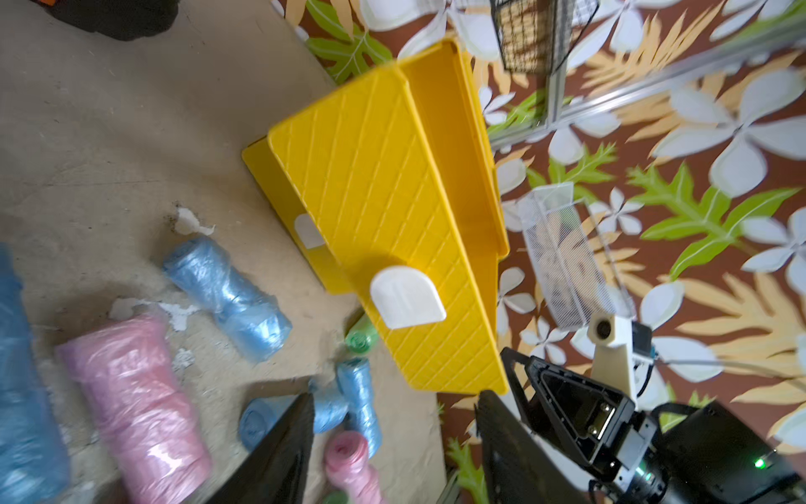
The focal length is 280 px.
The distance from the camera to the white tab handle located at (408, 296) is 14.2 centimeters.
The arm's lateral step to align the jaws with the white tab handle located at (408, 296) is 0.4 centimeters right.
In the gripper frame, the vertical correction needed to align with the white tab handle located at (408, 296) is 0.3 centimeters up.
